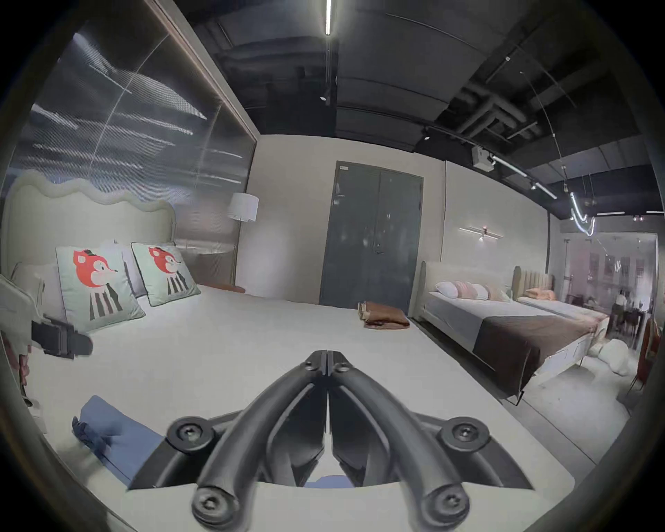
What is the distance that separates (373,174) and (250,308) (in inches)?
105.84

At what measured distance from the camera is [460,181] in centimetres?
282.6

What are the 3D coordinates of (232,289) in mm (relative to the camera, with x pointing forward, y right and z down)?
(1918, -1068, 236)

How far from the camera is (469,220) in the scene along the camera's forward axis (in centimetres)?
287.9

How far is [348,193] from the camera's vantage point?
2.86 metres

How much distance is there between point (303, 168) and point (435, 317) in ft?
9.53

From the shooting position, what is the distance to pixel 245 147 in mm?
2482

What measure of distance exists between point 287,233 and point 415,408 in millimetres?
2782

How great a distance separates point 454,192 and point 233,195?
341.9 centimetres

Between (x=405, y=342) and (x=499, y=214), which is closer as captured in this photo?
(x=405, y=342)

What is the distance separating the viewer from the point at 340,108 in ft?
6.67

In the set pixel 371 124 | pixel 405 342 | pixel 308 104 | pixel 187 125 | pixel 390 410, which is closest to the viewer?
pixel 390 410

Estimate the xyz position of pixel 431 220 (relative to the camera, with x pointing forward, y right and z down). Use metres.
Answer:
(2.903, 1.609, -0.756)

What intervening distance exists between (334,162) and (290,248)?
59.36 inches

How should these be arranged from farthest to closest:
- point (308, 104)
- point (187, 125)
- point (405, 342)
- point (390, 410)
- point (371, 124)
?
point (308, 104), point (371, 124), point (187, 125), point (405, 342), point (390, 410)

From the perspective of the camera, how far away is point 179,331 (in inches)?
24.13

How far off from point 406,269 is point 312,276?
1470 millimetres

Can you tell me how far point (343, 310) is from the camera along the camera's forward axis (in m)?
1.30

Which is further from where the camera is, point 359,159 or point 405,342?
point 359,159

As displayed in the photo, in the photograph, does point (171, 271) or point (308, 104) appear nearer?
point (171, 271)

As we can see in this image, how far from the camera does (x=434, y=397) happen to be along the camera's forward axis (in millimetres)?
454

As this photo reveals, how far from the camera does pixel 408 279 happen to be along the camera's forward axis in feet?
9.80

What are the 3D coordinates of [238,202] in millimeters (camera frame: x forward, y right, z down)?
(2044, -1096, -747)
